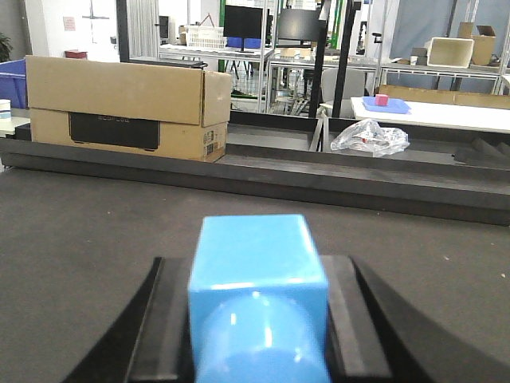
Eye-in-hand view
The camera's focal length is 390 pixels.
- If this photo were printed as a transparency, would the blue tray @ (397,105) appear on the right or left when viewed face-down?
A. left B. right
- A. left
- Which half of the photo would you search to find the blue tray @ (397,105), right or left?
A. right B. left
- A. right
- Sliding the cardboard box @ (128,108) straight sideways out of the frame, which way is the longer trip, right or left?
A. right B. left
- A. right
